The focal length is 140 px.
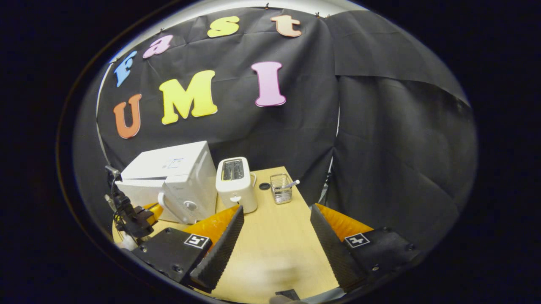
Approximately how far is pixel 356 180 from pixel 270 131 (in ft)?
2.064

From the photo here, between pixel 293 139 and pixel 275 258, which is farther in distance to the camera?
pixel 293 139

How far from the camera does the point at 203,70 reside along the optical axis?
54.0 cm

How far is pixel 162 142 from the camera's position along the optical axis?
0.614 m

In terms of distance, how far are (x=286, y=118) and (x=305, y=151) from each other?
0.273 meters

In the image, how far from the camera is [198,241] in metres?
0.061

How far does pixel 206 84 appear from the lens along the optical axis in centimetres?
58.5

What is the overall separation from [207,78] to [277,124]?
0.516 m

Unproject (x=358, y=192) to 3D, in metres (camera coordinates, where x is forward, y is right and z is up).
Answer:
(0.691, 0.539, -0.260)

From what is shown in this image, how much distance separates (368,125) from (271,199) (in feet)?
2.067

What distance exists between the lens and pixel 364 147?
0.613 metres

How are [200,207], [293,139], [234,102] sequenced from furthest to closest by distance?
[293,139] > [234,102] > [200,207]

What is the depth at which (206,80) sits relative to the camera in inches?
22.73

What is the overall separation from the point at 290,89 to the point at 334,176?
74.0 centimetres

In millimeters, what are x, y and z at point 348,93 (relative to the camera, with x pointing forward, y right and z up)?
(613, 440, 407)

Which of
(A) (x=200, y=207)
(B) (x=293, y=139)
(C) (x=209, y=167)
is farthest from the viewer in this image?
(B) (x=293, y=139)

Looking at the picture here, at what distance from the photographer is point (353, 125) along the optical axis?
26.01 inches

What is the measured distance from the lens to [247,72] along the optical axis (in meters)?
0.597

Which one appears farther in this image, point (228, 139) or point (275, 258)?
point (228, 139)

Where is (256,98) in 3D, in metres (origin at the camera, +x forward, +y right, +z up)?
(0.667, -0.084, 0.350)

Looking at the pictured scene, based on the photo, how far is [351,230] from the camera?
0.075 meters

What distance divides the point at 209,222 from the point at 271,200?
18.60 inches
